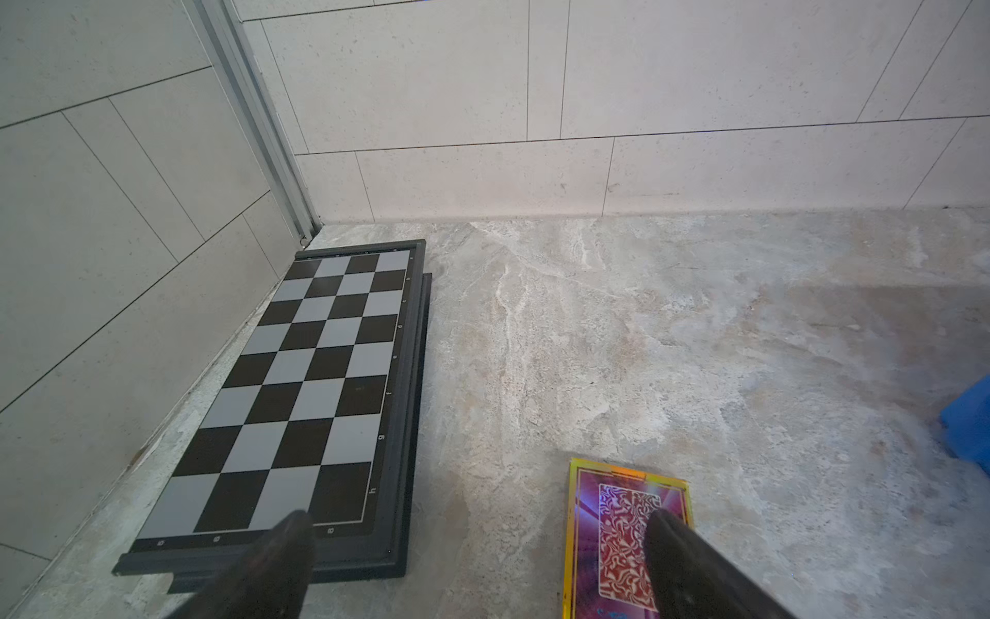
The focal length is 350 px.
What's the horizontal offset of the folded chessboard located at [311, 386] from the tool tip in this view? A rough figure will do.
Answer: Roughly 0.11 m to the left.
Compute the x-y correction (gripper frame, no approach) needed to point the gripper at the shiny patterned card located at [626, 535]. A rough figure will do.
Answer: Jog 0.07 m to the right and 0.07 m down.
Project the fingertip-to-shiny patterned card located at [626, 535] vector onto the approach axis: how long is it? A rough figure will do.
Answer: 0.04 m forward.
